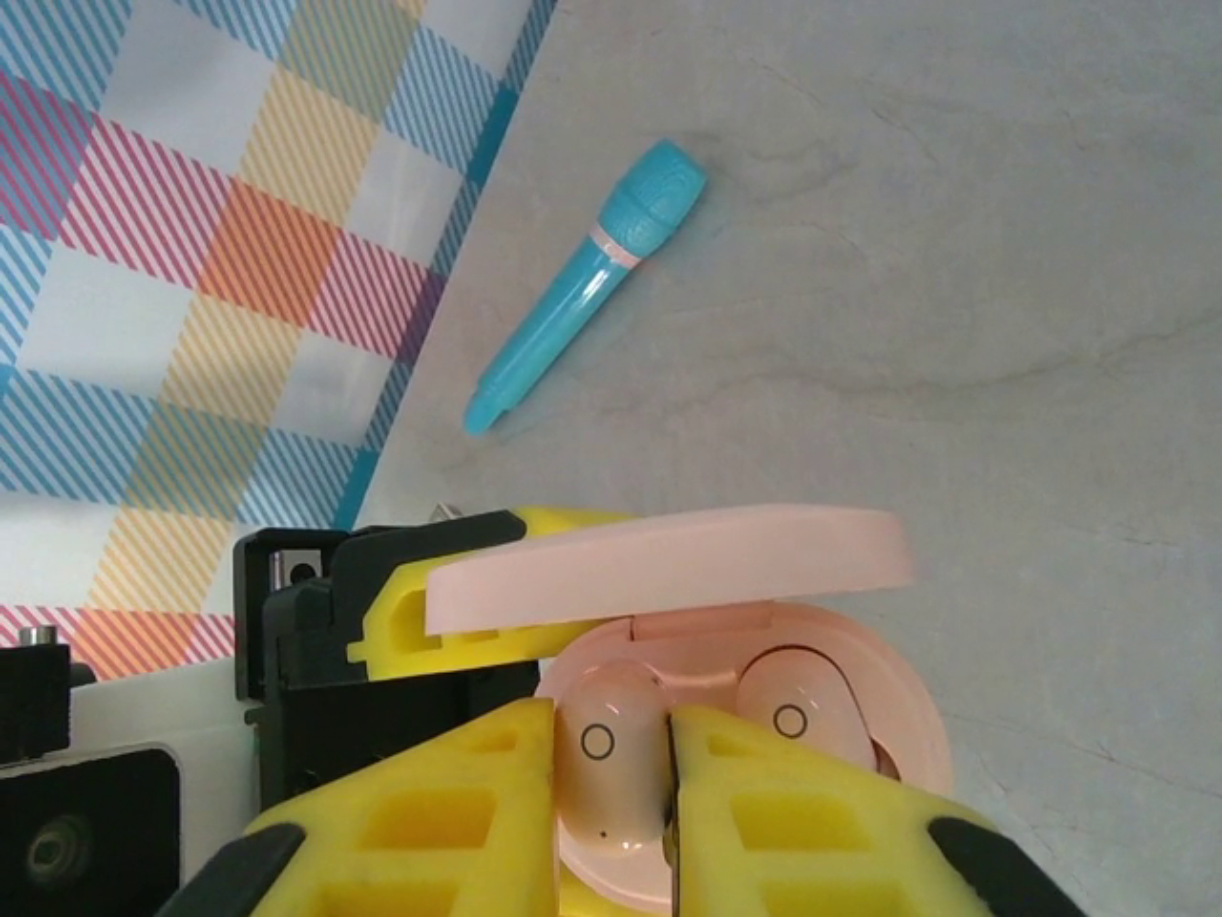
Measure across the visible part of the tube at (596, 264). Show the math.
Real size ≈ 22.7 cm
Opposite edges: (464, 419), (689, 157)
Size in pixels = √((689 − 464)² + (419 − 157)²) = 345 px
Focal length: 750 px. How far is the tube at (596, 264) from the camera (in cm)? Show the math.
Distance = focal length × real size ÷ size in pixels = 750 × 22.7 ÷ 345 = 49.3 cm
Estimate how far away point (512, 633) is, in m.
0.121
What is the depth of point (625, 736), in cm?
8.3
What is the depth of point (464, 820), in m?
0.071
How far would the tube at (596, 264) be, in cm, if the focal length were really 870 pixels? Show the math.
Distance = focal length × real size ÷ size in pixels = 870 × 22.7 ÷ 345 = 57.2 cm
